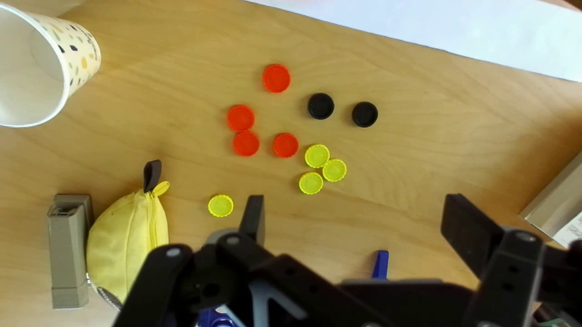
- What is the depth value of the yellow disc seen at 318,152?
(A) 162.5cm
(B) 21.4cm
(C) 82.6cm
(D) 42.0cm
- D
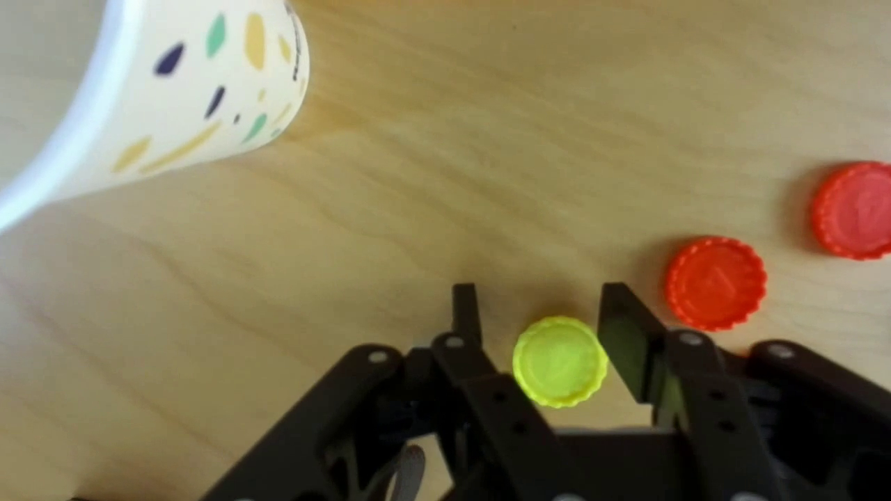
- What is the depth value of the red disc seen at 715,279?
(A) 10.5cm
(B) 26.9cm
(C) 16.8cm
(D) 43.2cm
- C
